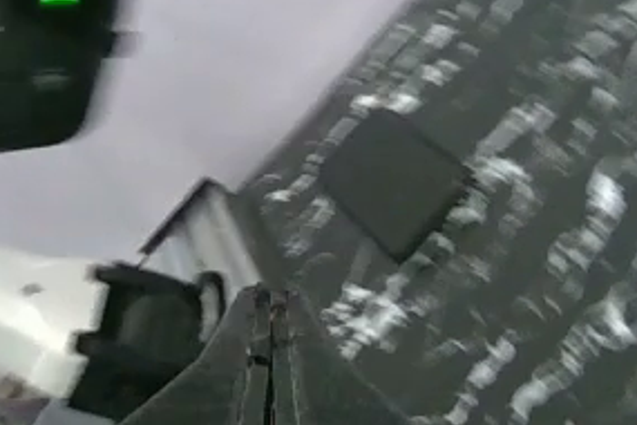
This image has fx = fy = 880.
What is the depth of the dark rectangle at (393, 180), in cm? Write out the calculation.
Physical span ≈ 7.8 cm
Opposite edges: (353, 221), (432, 142)
Span in pixels = √((432 − 353)² + (221 − 142)²) = 112 px
Distance from the camera = focal length × physical span / span in pixels = 880 × 7.8 / 112 = 61.3 cm
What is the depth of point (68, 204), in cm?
79.2
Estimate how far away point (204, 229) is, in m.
0.783
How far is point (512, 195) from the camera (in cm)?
51.7
